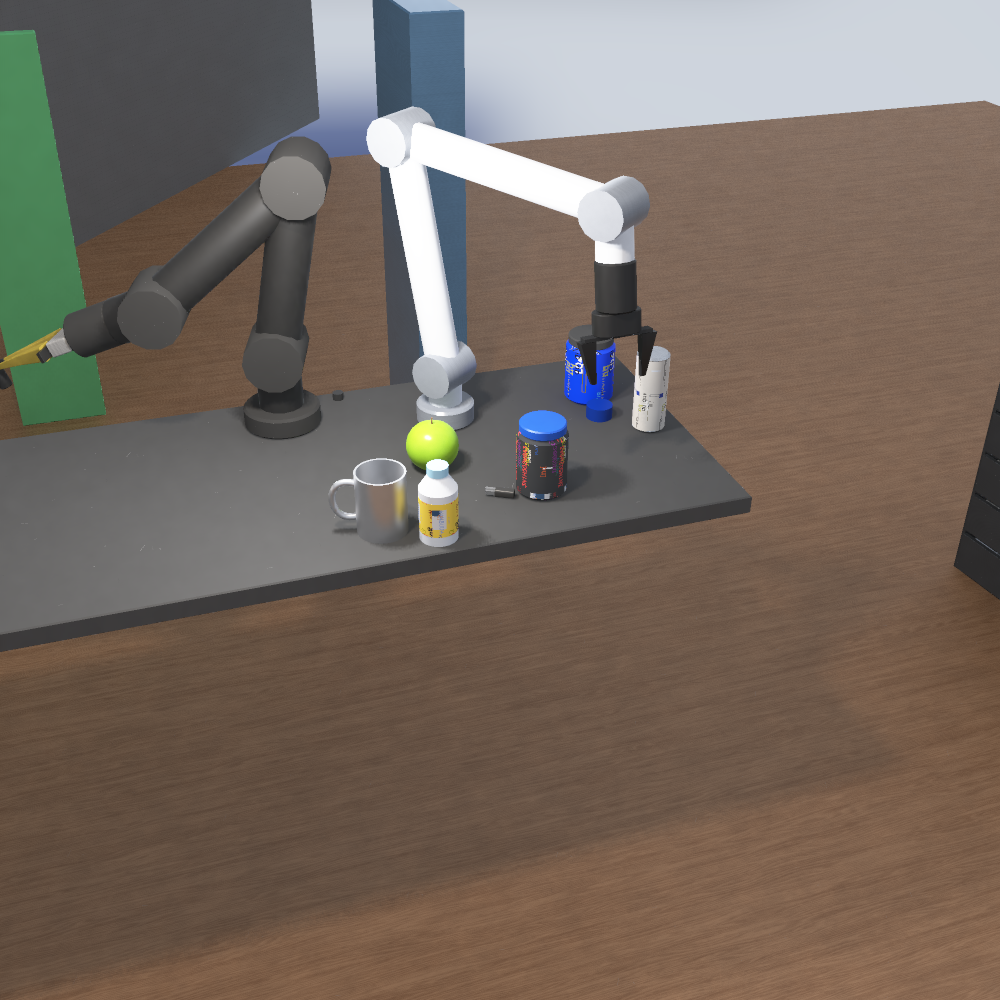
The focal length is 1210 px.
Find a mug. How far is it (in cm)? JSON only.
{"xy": [377, 500], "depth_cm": 164.5}
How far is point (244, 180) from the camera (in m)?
5.801
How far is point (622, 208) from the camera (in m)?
1.620
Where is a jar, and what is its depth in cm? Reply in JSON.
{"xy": [576, 371], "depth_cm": 200.6}
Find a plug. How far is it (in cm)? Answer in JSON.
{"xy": [500, 492], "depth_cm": 178.0}
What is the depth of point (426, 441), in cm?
180.5
